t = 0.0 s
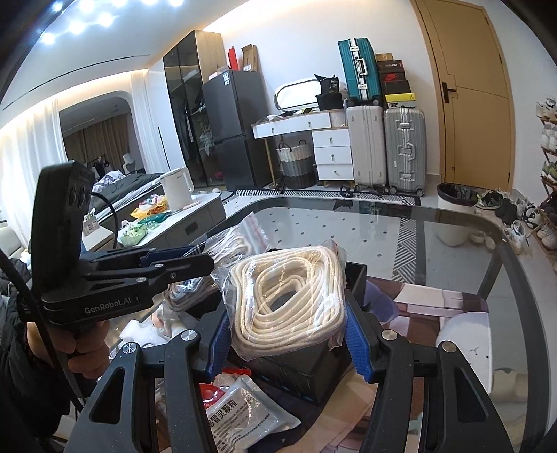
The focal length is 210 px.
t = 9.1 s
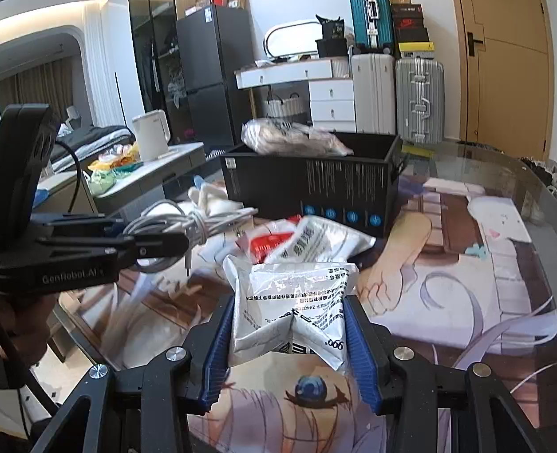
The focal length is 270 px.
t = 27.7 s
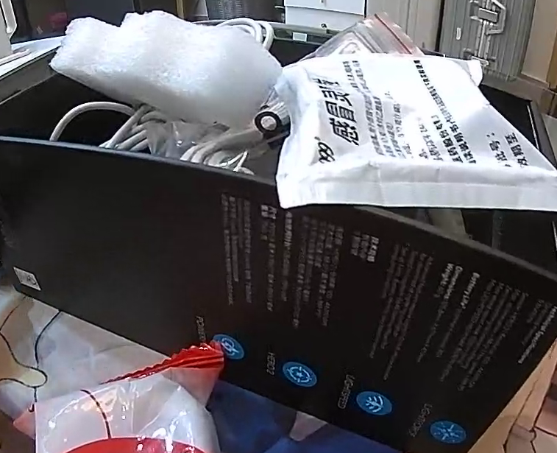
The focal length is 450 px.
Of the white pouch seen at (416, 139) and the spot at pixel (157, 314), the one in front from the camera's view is the white pouch seen at (416, 139).
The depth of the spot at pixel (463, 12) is 151.8 centimeters.
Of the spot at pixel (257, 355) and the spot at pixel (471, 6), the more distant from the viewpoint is the spot at pixel (471, 6).
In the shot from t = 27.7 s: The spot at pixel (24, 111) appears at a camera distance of 14.5 centimeters.
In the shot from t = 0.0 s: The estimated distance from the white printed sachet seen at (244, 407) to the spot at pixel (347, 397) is 9.0 centimeters.
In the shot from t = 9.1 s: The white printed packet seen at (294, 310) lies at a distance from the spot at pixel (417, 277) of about 12.3 centimeters.
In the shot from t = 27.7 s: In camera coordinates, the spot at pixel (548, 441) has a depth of 11.8 centimeters.
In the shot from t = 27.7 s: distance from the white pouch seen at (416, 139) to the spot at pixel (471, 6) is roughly 178.3 centimeters
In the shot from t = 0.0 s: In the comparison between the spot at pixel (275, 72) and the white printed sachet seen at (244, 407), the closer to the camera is the white printed sachet seen at (244, 407).
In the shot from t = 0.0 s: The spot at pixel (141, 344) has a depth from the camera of 19.6 centimeters.
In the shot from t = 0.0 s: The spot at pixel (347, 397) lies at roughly 14.7 centimeters from the camera.
